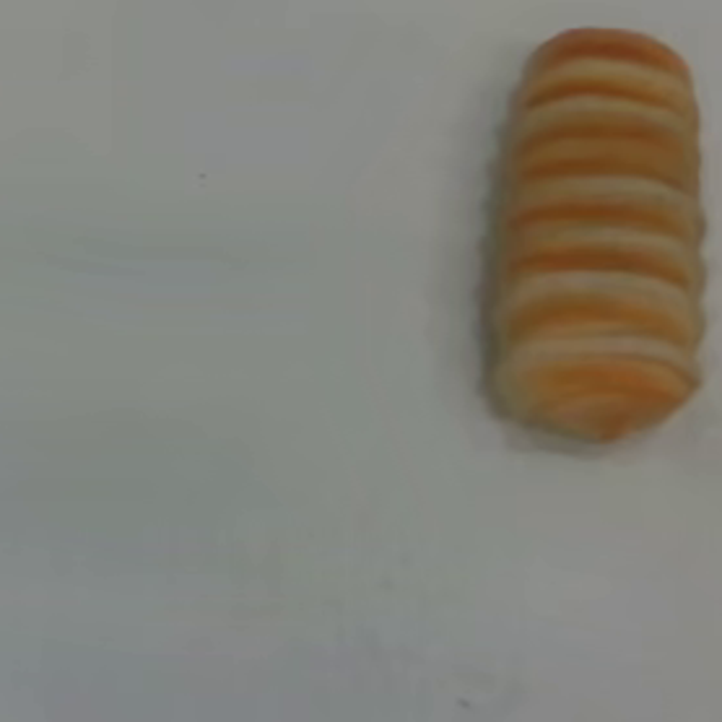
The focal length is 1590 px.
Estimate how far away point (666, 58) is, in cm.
52.4
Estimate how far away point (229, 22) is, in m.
0.56
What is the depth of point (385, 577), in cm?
48.0
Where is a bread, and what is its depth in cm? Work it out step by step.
Location: (601, 227)
Edges: (489, 236), (702, 236)
Span in the image = 702 - 489 = 213 px
Physical span: about 6.5 cm
Depth = focal length * physical span / span in the image = 1590 * 6.5 / 213 = 48.5 cm
